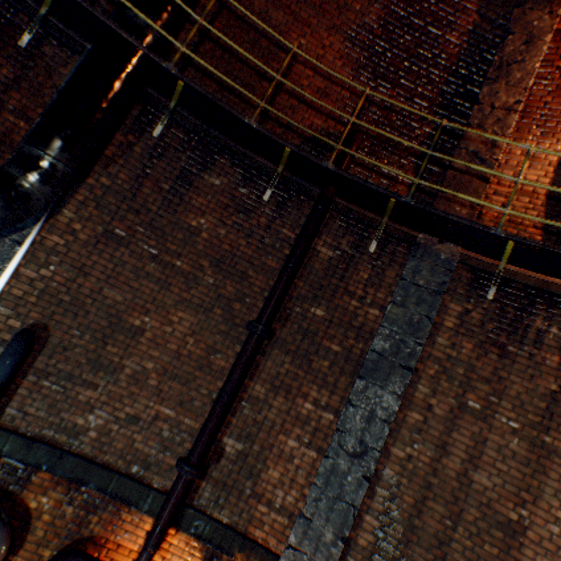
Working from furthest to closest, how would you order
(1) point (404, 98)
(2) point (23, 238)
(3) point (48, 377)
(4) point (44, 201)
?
(1) point (404, 98)
(3) point (48, 377)
(2) point (23, 238)
(4) point (44, 201)

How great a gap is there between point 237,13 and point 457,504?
7648 mm

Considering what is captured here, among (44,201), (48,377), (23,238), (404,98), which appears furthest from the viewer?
(404,98)

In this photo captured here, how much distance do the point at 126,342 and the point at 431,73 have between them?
6.32m

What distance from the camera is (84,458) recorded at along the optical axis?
5997mm

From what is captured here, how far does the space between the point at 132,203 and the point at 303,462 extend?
4.41 metres

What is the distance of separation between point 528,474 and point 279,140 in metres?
5.29

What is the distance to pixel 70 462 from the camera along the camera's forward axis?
19.5 feet

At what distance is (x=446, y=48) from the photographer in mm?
6475

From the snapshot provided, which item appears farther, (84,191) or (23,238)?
(84,191)

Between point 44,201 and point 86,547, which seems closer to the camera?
point 44,201

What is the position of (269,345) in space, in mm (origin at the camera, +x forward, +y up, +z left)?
(6425, -955, 142)

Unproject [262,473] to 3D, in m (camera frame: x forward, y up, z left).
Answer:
(6.14, -2.66, 0.22)

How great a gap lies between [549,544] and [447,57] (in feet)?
22.6

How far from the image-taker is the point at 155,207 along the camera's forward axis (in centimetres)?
633

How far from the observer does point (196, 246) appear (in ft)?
21.2

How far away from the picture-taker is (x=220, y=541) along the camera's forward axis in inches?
234

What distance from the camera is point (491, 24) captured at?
20.5 ft

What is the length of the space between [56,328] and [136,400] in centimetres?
146

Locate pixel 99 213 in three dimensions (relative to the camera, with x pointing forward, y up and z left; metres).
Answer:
(6.10, 0.96, 2.51)

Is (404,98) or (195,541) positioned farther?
(404,98)

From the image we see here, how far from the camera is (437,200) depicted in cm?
637

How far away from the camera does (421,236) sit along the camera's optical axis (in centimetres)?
631
